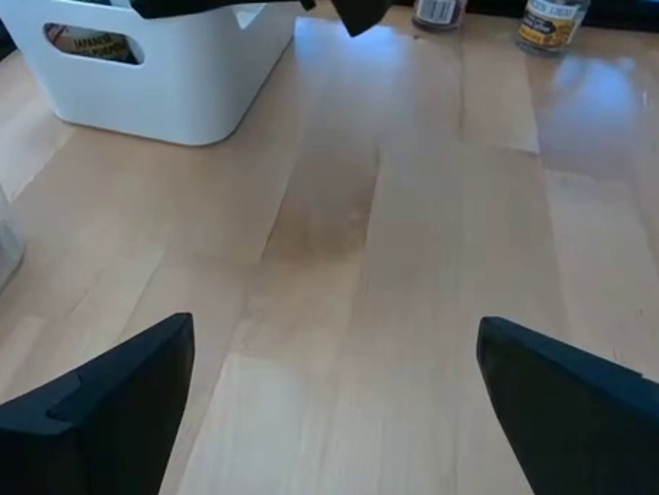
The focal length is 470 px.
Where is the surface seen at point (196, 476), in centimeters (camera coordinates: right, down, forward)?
(-4.7, 8.1, 15.9)

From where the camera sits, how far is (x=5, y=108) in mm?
287

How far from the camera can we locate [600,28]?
16.11 inches

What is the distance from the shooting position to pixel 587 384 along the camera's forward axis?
0.246 ft

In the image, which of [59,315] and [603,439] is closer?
[603,439]

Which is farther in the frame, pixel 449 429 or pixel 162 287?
pixel 162 287

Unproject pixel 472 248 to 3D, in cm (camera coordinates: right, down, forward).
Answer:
(7.0, 0.1, 24.0)

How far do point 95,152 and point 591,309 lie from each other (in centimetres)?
27.5

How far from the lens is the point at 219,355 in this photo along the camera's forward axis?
0.624ft

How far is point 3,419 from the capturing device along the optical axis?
0.056 meters

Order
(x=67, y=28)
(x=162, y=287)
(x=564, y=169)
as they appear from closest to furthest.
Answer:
(x=162, y=287), (x=67, y=28), (x=564, y=169)

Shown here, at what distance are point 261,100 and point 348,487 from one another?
243 millimetres

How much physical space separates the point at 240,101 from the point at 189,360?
0.712 ft

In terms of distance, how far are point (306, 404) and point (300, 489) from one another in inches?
1.21

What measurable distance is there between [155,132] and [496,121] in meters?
0.215

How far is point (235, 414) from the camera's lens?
0.175 metres

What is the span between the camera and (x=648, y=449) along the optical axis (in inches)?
2.56

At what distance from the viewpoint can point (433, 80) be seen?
1.121ft

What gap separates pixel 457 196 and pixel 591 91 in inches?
6.30

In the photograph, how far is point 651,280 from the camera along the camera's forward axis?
23.6 centimetres

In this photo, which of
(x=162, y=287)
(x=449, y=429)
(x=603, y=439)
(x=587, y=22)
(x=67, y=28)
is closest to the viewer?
(x=603, y=439)

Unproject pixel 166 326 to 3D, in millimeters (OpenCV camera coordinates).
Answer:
(-34, 17, 94)

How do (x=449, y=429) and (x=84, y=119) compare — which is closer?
(x=449, y=429)
